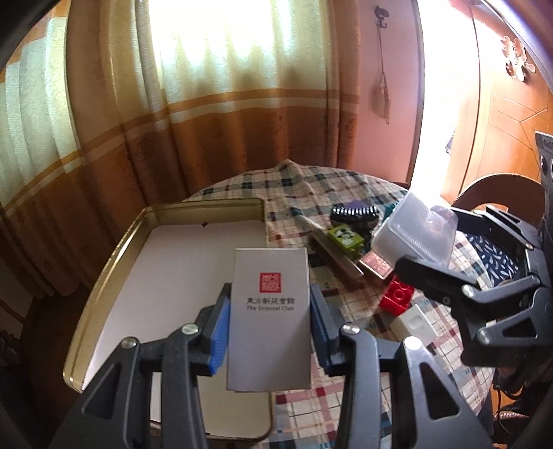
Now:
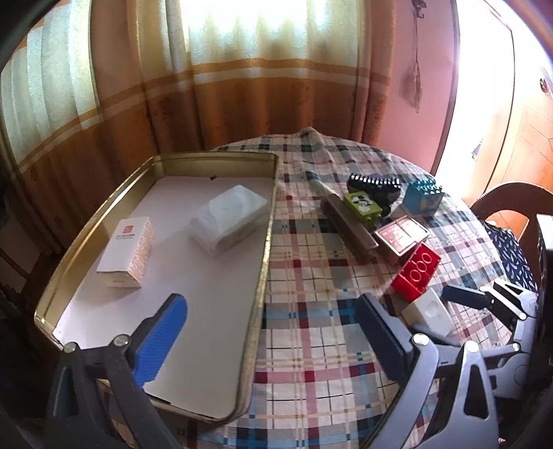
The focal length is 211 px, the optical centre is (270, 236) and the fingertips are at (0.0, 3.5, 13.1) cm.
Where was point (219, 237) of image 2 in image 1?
[221, 284]
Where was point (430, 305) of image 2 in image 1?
[413, 319]
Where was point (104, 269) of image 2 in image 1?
[117, 324]
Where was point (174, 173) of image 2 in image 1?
[166, 222]
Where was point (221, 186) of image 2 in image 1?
[214, 232]
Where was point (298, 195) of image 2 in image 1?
[285, 233]
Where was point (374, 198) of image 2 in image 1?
[356, 228]
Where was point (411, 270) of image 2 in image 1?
[395, 290]
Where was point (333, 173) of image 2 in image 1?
[315, 205]
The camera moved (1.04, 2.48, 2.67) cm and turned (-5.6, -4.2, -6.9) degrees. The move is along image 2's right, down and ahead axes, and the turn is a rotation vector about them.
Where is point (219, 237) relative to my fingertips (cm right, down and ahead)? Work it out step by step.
In image 1: (221, 284)
Lens distortion: too large to triangulate
Estimated depth ≈ 18.9 cm
Right of the camera = (x - centre x) · depth / focal length = (219 - 270) · 18.9 / 211 = -4.6 cm
Down from the camera = (y - centre y) · depth / focal length = (237 - 236) · 18.9 / 211 = 0.1 cm
From the fingertips = (right, down, depth) - fingertips = (-4.6, 0.1, 18.9) - (0.0, 3.5, 13.1) = (-4.6, -3.4, 5.8) cm
Would closing now pinch that exact spot? no
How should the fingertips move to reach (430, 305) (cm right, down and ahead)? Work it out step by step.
In image 1: (413, 319)
Lens distortion: too large to triangulate
Estimated depth ≈ 13.5 cm
Right of the camera ≈ 13.7 cm
Down from the camera ≈ 5.9 cm
From the fingertips = (right, down, depth) - fingertips = (13.7, 5.9, 13.5) - (0.0, 3.5, 13.1) = (13.7, 2.4, 0.4) cm
Would closing now pinch that exact spot? no
